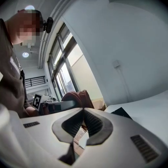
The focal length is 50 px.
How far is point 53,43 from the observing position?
2352 millimetres

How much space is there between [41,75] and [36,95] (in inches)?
205.81

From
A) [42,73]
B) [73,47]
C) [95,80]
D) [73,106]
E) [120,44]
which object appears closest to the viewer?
[73,106]

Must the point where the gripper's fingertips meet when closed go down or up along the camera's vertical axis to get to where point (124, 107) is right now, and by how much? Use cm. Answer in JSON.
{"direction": "down", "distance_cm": 20.1}

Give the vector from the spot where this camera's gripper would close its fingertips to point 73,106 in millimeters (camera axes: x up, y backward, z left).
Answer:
(-25, -49, 23)

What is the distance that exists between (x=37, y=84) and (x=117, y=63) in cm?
520.9

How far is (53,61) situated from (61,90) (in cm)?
214.0

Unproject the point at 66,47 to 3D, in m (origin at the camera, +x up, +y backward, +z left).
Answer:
(1.245, -1.412, 0.605)

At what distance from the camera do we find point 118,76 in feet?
1.831

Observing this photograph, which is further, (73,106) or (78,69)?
(78,69)

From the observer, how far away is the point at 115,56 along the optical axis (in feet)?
1.718

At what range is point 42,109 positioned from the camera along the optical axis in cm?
13.2

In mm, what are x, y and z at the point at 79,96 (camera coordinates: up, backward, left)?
(-44, -167, 15)

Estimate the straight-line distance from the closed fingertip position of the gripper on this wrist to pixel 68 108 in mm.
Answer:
65

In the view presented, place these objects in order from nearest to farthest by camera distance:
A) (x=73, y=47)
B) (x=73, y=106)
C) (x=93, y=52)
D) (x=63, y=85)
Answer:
(x=73, y=106) < (x=93, y=52) < (x=73, y=47) < (x=63, y=85)

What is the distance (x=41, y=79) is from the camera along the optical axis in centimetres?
366.5

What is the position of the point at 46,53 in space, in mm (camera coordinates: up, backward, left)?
(2205, -2697, 2728)

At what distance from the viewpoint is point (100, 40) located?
57.1 cm

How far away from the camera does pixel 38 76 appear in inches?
138.87

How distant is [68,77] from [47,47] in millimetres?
2869

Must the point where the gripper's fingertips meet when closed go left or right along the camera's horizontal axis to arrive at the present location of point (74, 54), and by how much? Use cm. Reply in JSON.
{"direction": "left", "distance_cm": 27.0}

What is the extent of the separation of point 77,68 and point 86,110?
1.458 meters

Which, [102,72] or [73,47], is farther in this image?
[73,47]

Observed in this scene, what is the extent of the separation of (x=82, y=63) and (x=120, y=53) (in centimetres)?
96.8

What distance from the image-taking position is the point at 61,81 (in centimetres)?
221.5

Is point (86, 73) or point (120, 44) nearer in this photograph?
point (120, 44)

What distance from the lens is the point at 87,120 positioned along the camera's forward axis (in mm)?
88
